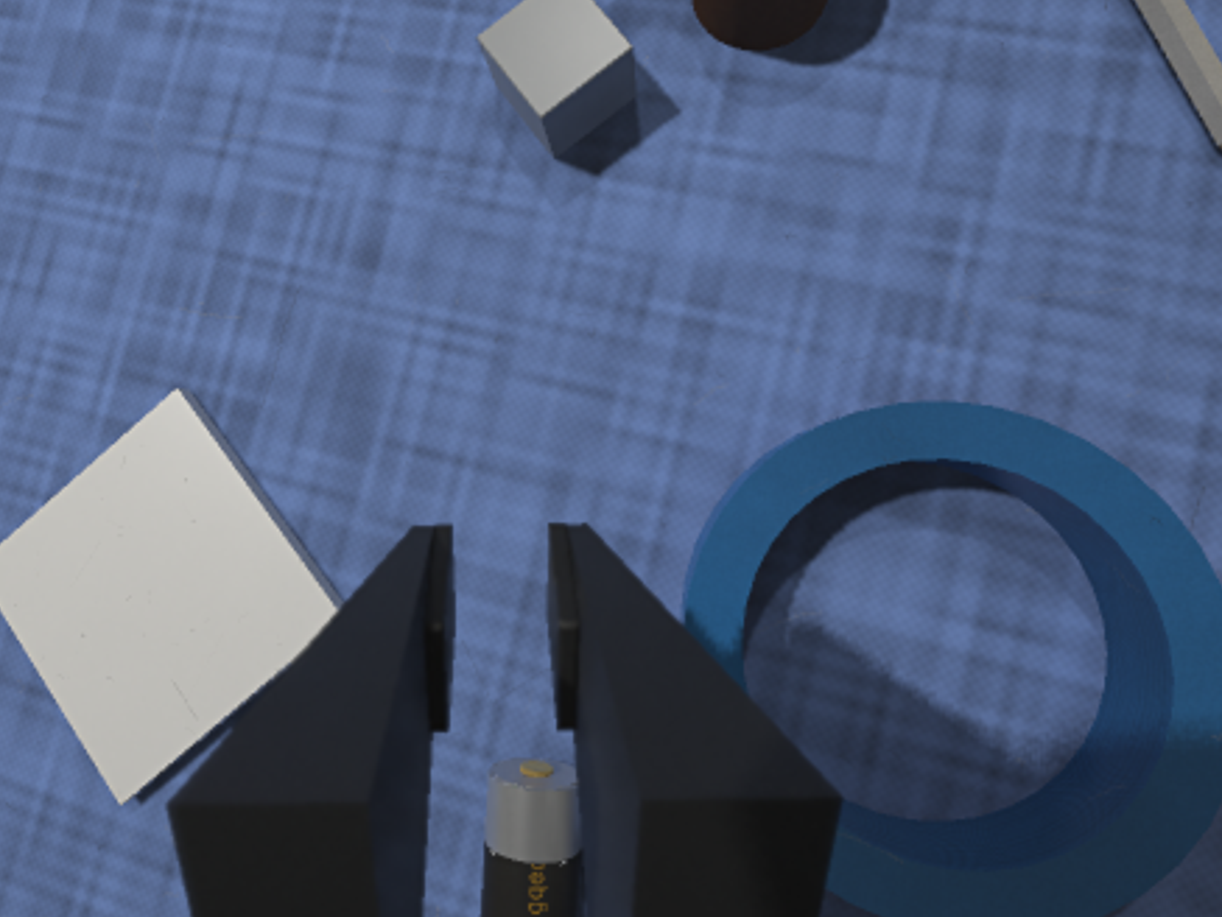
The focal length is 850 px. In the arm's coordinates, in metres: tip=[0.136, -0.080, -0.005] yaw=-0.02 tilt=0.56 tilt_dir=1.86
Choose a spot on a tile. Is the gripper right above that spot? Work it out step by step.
Tile: pixel (157, 594)
Spot straight below the gripper: (569, 531)
Offset right in the image: about -0.104 m
Offset up in the image: about -0.016 m
Image right, in the arm's axes = (cos(yaw), sin(yaw)) = (cos(-0.02), sin(-0.02)) = (1.000, -0.020)
Image up, in the arm's axes = (-sin(yaw), cos(yaw)) = (0.020, 1.000)
Move = offset right * image right + offset up * image up = -0.104 * (1.000, -0.020) + (-0.016) * (0.020, 1.000) = (-0.104, -0.014) m
Target = tip + move = (0.136, -0.080) + (-0.104, -0.014) = (0.032, -0.094) m
Length of the move = sqrt((-0.104)^2 + (-0.014)^2) = 0.105 m
Lined up (within 0.02 m)? 0.105 >= 0.02, so no
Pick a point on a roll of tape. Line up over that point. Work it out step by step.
Roll of tape: pixel (1136, 731)
Spot straight below the gripper: (569, 531)
Offset right in the image: about 0.110 m
Offset up in the image: about -0.037 m
Image right, in the arm's axes = (cos(yaw), sin(yaw)) = (cos(-0.02), sin(-0.02)) = (1.000, -0.020)
Image up, in the arm's axes = (-sin(yaw), cos(yaw)) = (0.020, 1.000)
Move = offset right * image right + offset up * image up = 0.110 * (1.000, -0.020) + (-0.037) * (0.020, 1.000) = (0.109, -0.039) m
Target = tip + move = (0.136, -0.080) + (0.109, -0.039) = (0.245, -0.119) m
Length of the move = sqrt(0.109^2 + (-0.039)^2) = 0.116 m
Already lined up (within 0.02 m)? 0.116 >= 0.02, so no
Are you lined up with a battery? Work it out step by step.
Battery: pixel (529, 873)
Spot straight below the gripper: (569, 531)
Offset right in the image: about -0.008 m
Offset up in the image: about -0.068 m
Image right, in the arm's axes = (cos(yaw), sin(yaw)) = (cos(-0.02), sin(-0.02)) = (1.000, -0.020)
Image up, in the arm's axes = (-sin(yaw), cos(yaw)) = (0.020, 1.000)
Move = offset right * image right + offset up * image up = -0.008 * (1.000, -0.020) + (-0.068) * (0.020, 1.000) = (-0.009, -0.068) m
Target = tip + move = (0.136, -0.080) + (-0.009, -0.068) = (0.127, -0.148) m
Length of the move = sqrt((-0.009)^2 + (-0.068)^2) = 0.069 m
Lined up (within 0.02 m)? 0.069 >= 0.02, so no
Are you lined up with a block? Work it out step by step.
Block: pixel (560, 62)
Spot straight below the gripper: (569, 531)
Offset right in the image: about 0.003 m
Offset up in the image: about 0.104 m
Image right, in the arm's axes = (cos(yaw), sin(yaw)) = (cos(-0.02), sin(-0.02)) = (1.000, -0.020)
Image up, in the arm's axes = (-sin(yaw), cos(yaw)) = (0.020, 1.000)
Move = offset right * image right + offset up * image up = 0.003 * (1.000, -0.020) + 0.104 * (0.020, 1.000) = (0.005, 0.104) m
Target = tip + move = (0.136, -0.080) + (0.005, 0.104) = (0.141, 0.024) m
Length of the move = sqrt(0.005^2 + 0.104^2) = 0.104 m
Lined up (within 0.02 m)? 0.104 >= 0.02, so no
